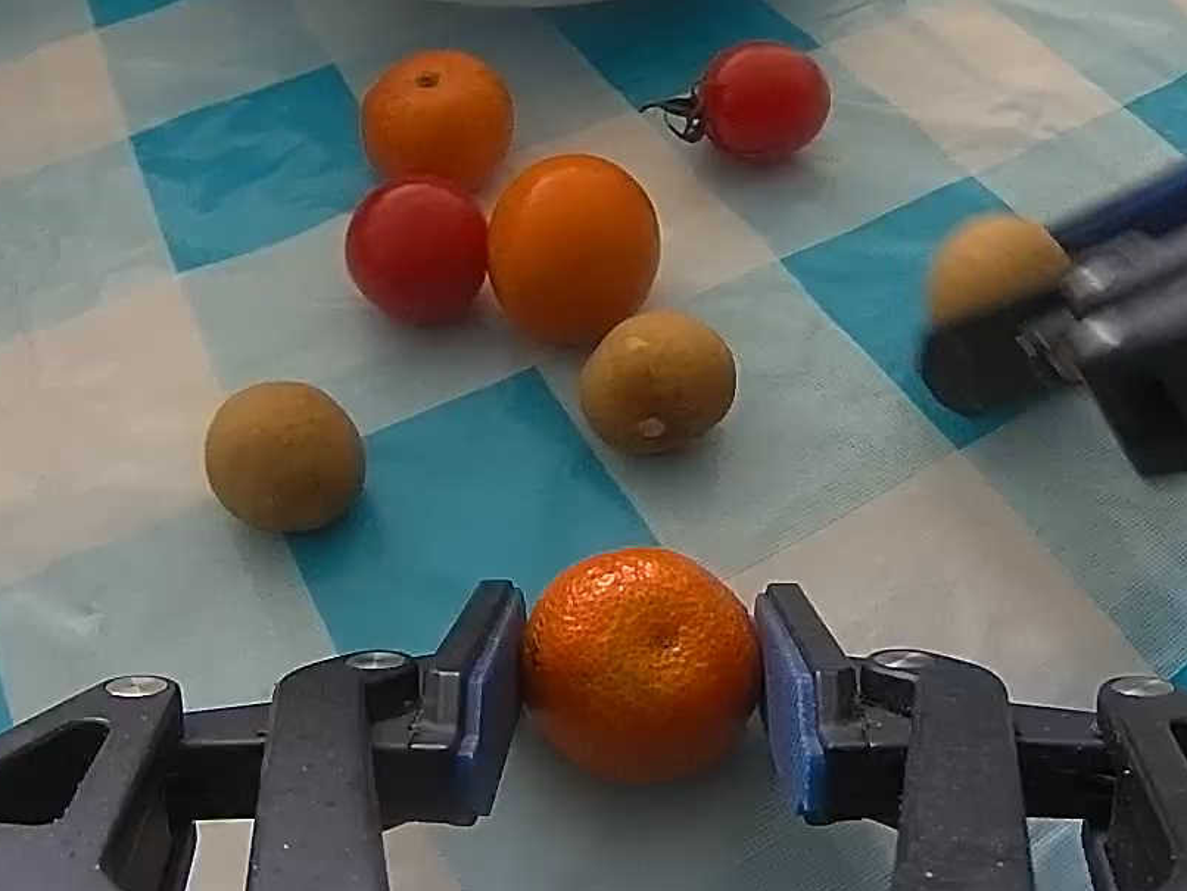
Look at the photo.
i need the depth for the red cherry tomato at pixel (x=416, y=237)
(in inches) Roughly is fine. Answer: Approximately 7 inches.
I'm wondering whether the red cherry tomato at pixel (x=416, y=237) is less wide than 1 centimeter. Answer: No.
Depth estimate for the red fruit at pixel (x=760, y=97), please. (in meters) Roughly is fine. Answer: Approximately 0.22 meters.
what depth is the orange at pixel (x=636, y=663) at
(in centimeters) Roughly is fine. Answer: Approximately 13 centimeters.
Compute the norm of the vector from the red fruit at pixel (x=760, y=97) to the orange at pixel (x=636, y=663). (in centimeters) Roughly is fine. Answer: Approximately 13 centimeters.
